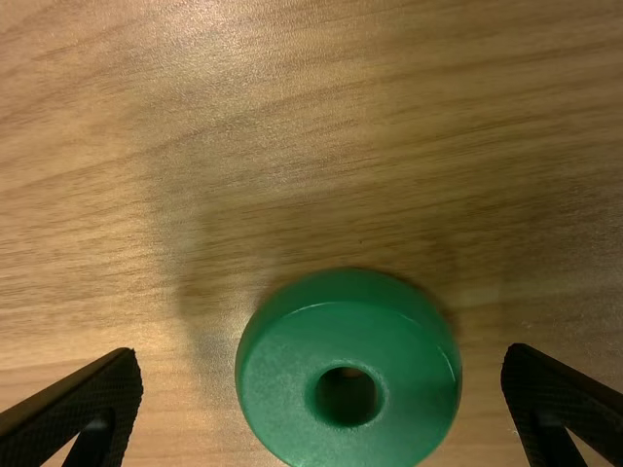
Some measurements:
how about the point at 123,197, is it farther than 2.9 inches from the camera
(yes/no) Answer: yes
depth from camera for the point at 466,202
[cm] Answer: approximately 9.5 centimeters
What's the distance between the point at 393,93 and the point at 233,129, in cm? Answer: approximately 4.0 centimeters
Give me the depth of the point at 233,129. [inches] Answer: approximately 3.7 inches
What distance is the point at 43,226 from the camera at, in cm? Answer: approximately 10.6 centimeters
